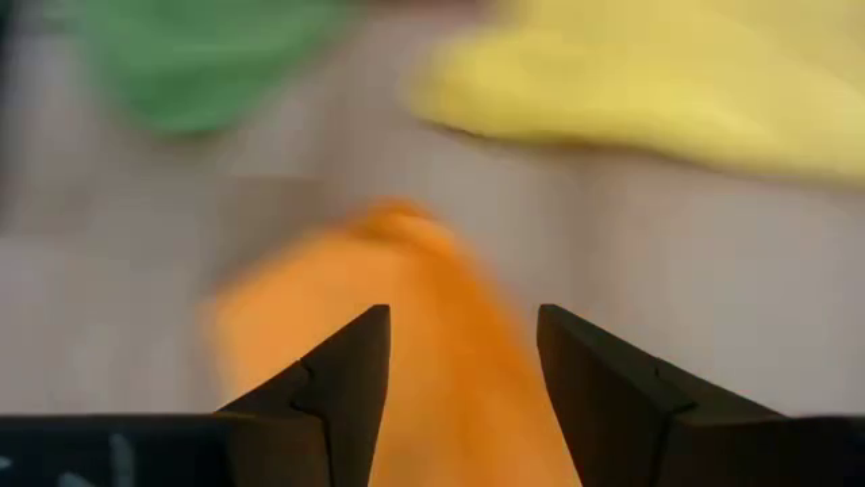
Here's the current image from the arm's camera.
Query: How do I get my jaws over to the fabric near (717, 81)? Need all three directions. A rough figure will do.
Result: 4 in right, 2 in up, 3 in forward
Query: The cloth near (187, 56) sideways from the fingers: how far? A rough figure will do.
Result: 5 in left
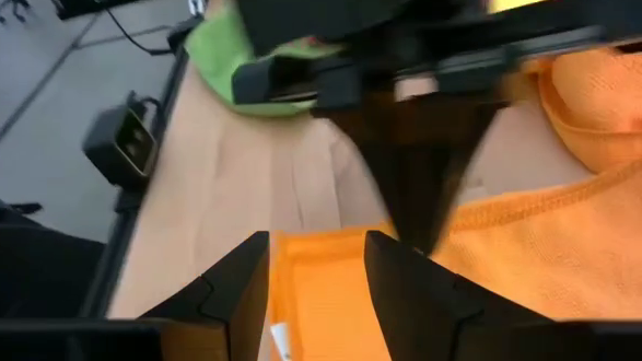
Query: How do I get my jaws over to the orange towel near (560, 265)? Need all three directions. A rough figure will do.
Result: 5 in right, 2 in down, 2 in forward
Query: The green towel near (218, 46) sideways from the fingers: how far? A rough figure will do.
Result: 3 in left
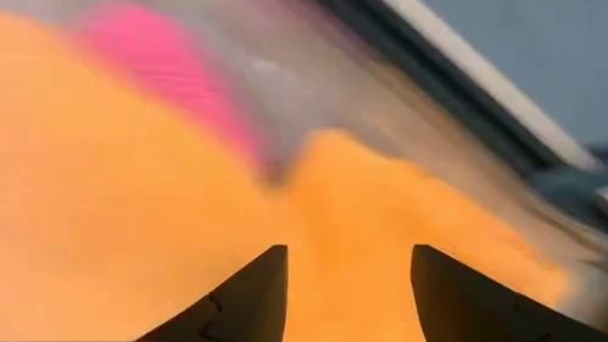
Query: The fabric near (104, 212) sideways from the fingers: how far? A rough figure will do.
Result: 5 in left
